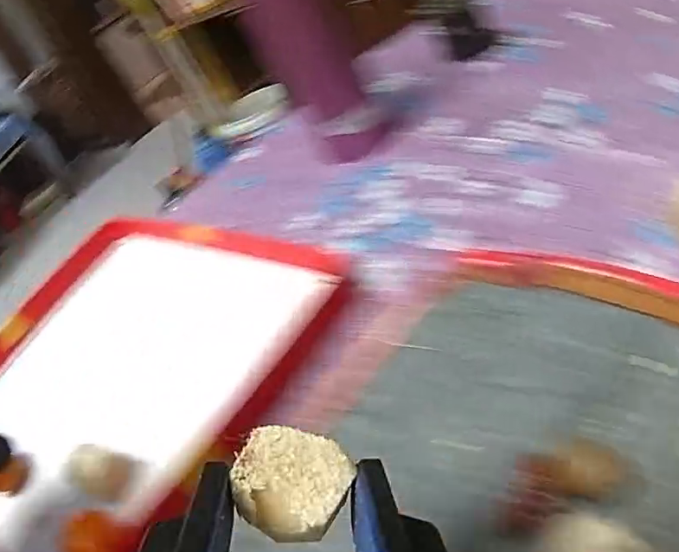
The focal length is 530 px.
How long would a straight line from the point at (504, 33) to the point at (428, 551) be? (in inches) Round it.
It comes to 23 in.
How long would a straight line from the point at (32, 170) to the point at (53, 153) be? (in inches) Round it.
It comes to 12 in.
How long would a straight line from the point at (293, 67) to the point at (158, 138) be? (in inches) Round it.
It comes to 135 in.
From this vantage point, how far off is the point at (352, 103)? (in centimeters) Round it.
I'd estimate 40 cm.
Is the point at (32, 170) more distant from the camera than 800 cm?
no
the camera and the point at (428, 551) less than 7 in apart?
yes
